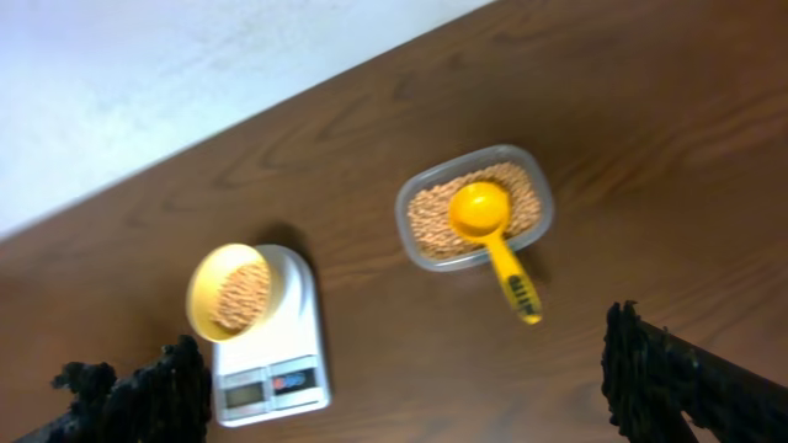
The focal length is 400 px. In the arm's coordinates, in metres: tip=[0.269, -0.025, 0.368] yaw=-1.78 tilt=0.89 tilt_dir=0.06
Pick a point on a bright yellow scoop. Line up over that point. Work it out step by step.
Bright yellow scoop: pixel (480, 207)
Spot straight below the gripper: (505, 391)
Offset right in the image ≈ -0.001 m
Offset up in the image ≈ 0.185 m
Image right, in the arm's axes = (cos(yaw), sin(yaw)) = (cos(-1.78), sin(-1.78)) = (-0.208, -0.978)
Image up, in the arm's axes = (-sin(yaw), cos(yaw)) = (0.978, -0.208)
Move = offset right · image right + offset up · image up = -0.001 · (-0.208, -0.978) + 0.185 · (0.978, -0.208) = (0.181, -0.038) m
Target = tip + move = (0.269, -0.025) + (0.181, -0.038) = (0.450, -0.063) m
Distance to move = √(0.181² + (-0.038)²) = 0.185 m
Lined up already (within 0.02 m)? 0.185 ≥ 0.02, so no
